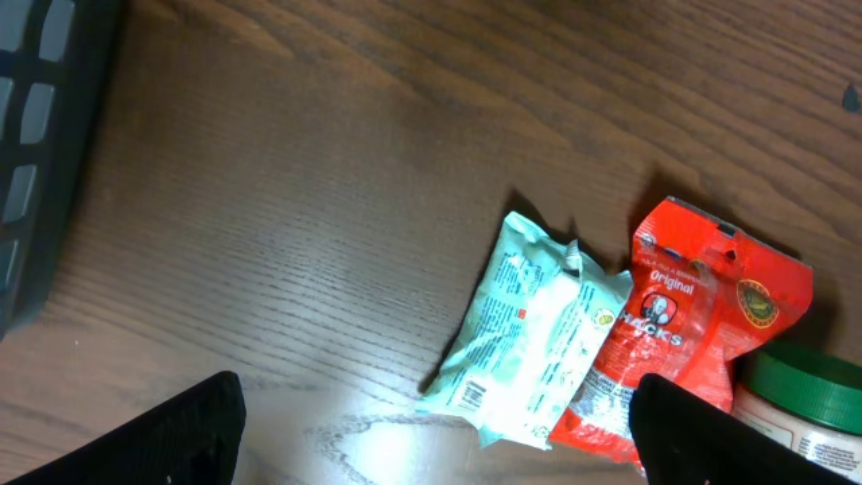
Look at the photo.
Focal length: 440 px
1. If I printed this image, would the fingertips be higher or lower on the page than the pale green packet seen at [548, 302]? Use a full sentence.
The fingertips are lower in the image.
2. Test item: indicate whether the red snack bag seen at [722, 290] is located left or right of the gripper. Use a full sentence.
The red snack bag seen at [722, 290] lies to the gripper's right.
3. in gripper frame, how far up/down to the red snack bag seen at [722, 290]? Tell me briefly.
You'd move 5.5 centimeters down.
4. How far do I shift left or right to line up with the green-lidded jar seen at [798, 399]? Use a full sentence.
The TCP must translate sideways to align with the green-lidded jar seen at [798, 399], by 19.1 centimeters right.
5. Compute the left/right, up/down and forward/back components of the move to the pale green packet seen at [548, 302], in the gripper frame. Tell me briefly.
Move 6.2 centimeters right, 6.1 centimeters down and 12.8 centimeters forward.
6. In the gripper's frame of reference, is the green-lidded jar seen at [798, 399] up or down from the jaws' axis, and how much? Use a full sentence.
From the hand camera's perspective, the green-lidded jar seen at [798, 399] is offset from the gripper centerline by 10.2 centimeters down.
